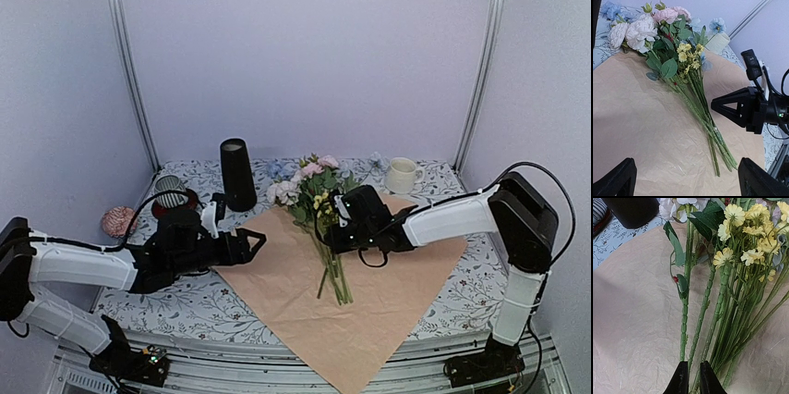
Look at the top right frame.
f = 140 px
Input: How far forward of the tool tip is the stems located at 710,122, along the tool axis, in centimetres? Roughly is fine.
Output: 19
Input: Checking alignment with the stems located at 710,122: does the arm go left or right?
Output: right
